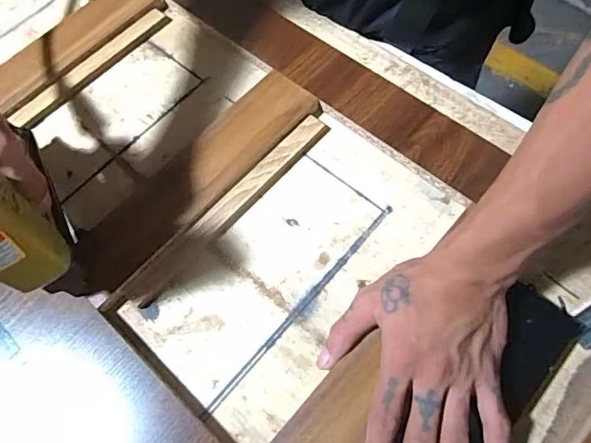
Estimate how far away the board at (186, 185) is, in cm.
40.1
